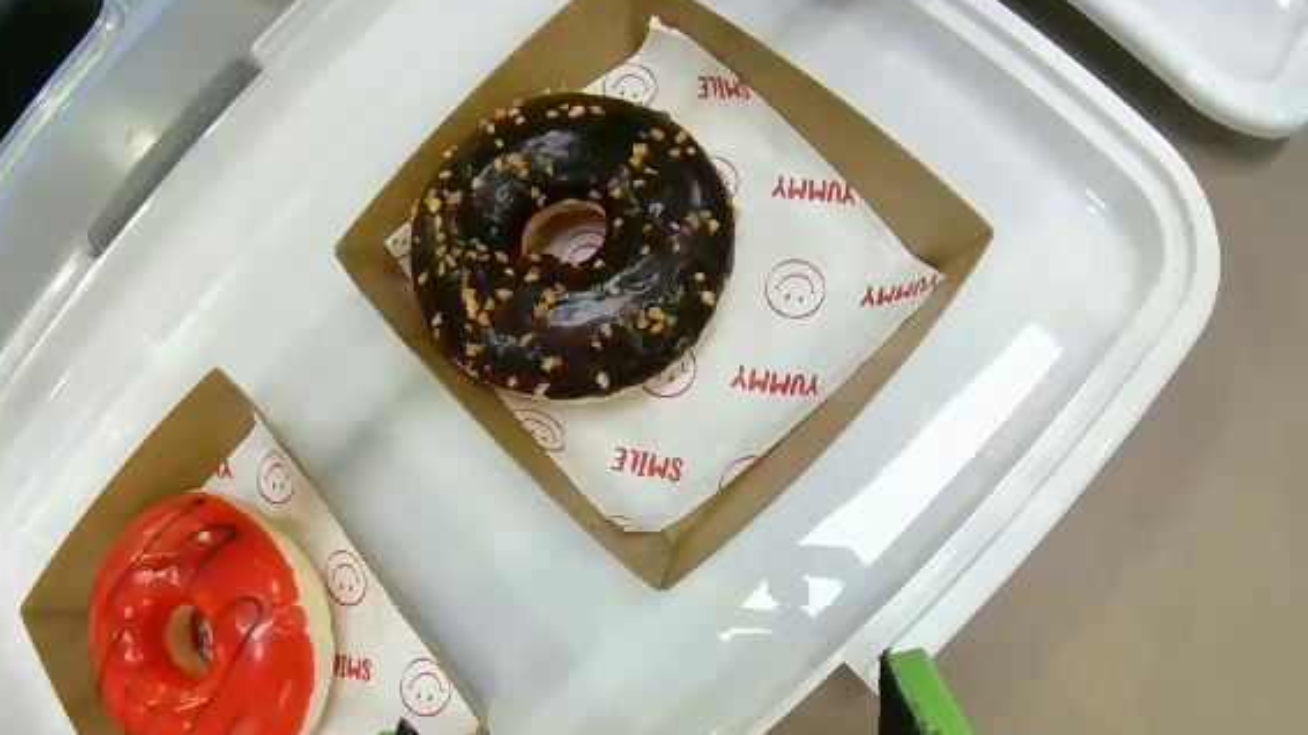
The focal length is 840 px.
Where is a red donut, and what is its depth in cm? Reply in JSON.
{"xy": [206, 622], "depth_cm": 24.0}
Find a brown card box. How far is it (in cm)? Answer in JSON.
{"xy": [602, 26], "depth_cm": 23.8}
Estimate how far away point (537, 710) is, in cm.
24.0
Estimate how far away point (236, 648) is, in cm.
22.9
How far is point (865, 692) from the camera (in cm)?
22.4
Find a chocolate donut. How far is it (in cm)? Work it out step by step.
Pixel: (546, 327)
Endpoints: (411, 235), (731, 256)
Size in pixels = sqrt((731 - 411)^2 + (256 - 235)^2) = 321 px
Physical size ≈ 8.8 cm
Distance = focal length * physical size / size in pixels = 840 * 8.8 / 321 = 23.0 cm
